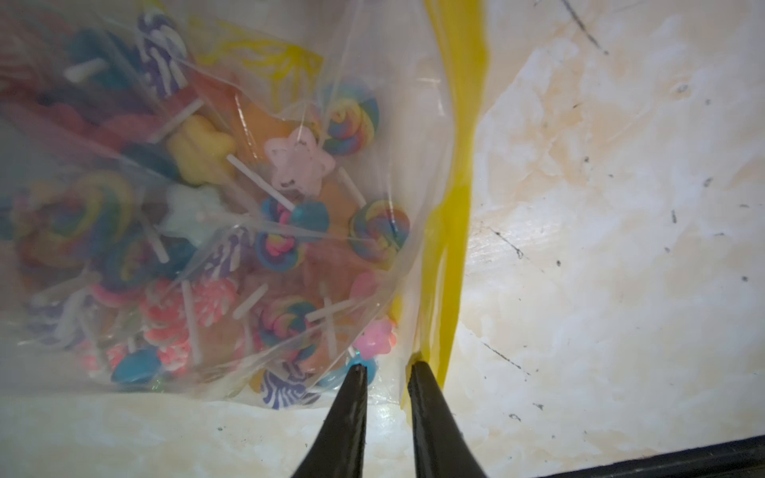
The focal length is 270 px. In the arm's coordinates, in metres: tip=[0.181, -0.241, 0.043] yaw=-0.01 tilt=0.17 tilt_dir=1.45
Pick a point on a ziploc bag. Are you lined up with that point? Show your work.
Ziploc bag: pixel (206, 207)
Going straight down, the gripper lands at: (383, 339)
Gap right in the image ~ -0.066 m
Gap up in the image ~ 0.055 m
Image right, in the arm's axes = (cos(yaw), sin(yaw)) = (cos(-0.01), sin(-0.01)) = (1.000, -0.010)
Image up, in the arm's axes = (-sin(yaw), cos(yaw)) = (0.010, 1.000)
Move = gap right * image right + gap up * image up = -0.066 * (1.000, -0.010) + 0.055 * (0.010, 1.000) = (-0.065, 0.056) m
Goal = tip + move = (0.181, -0.241) + (-0.065, 0.056) = (0.116, -0.185) m
Length of the move = sqrt((-0.065)**2 + 0.056**2) = 0.086 m
Lined up (within 0.02 m)? 0.086 >= 0.02, so no
